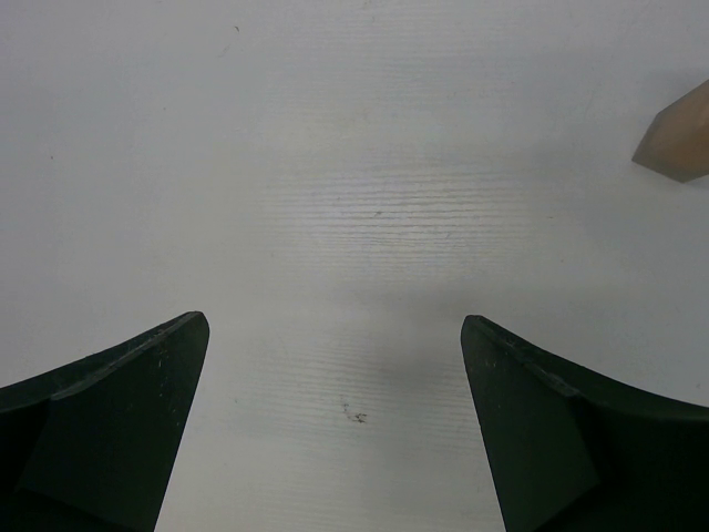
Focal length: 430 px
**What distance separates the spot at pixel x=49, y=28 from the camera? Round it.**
I'd say 0.31 m.

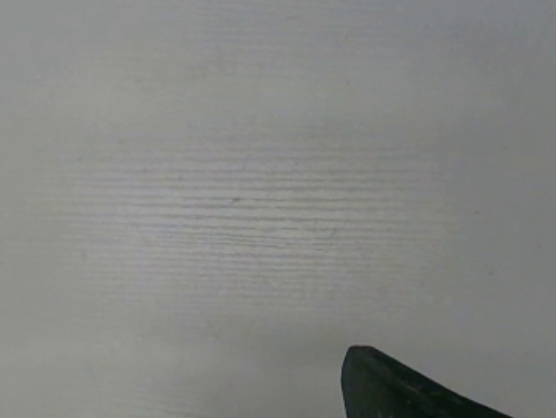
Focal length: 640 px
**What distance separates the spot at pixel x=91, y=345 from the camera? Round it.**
I'd say 0.28 m.

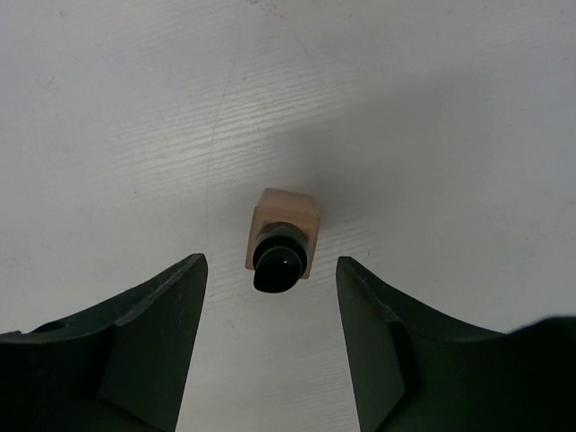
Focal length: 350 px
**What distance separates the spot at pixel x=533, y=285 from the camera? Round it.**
I'd say 0.24 m.

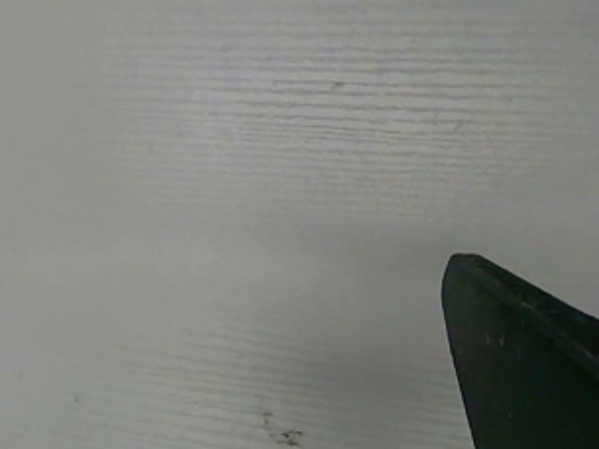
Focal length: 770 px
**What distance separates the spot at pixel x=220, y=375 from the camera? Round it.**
I'd say 0.29 m.

